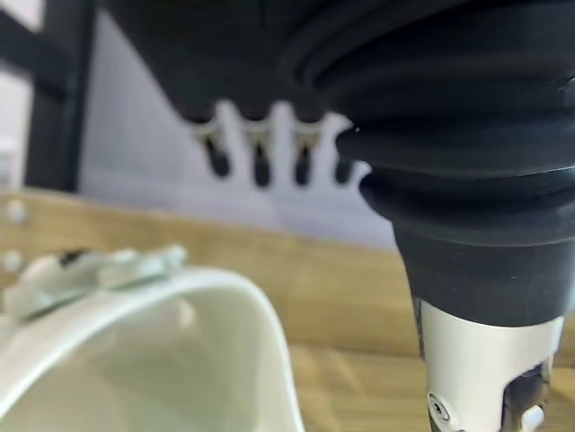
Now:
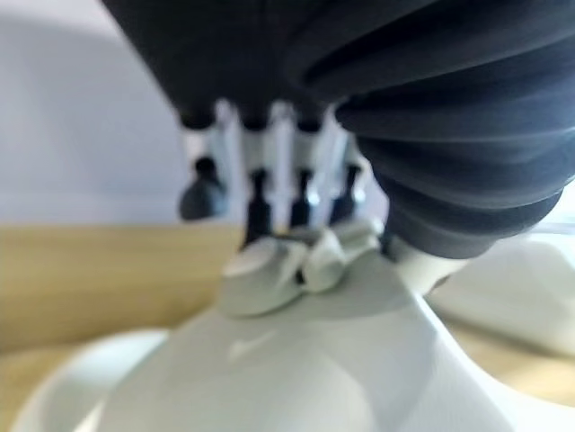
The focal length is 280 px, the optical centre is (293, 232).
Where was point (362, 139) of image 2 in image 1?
on the gripper
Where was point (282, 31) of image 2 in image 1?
on the gripper
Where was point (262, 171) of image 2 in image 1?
on the gripper
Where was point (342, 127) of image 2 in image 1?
on the gripper
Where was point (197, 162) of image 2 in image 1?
moved
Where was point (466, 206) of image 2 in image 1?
on the gripper
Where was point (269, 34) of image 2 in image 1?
on the gripper
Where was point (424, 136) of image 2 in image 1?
on the gripper
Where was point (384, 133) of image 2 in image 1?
on the gripper
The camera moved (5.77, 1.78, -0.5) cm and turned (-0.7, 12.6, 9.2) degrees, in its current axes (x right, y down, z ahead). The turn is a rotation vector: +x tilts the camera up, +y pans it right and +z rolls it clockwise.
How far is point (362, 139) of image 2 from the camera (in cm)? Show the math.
In image 1: it moves with the camera, so can't triangulate
Estimated depth: about 8.7 cm
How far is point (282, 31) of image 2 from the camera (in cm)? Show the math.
In image 1: it moves with the camera, so can't triangulate
Estimated depth: about 6.9 cm
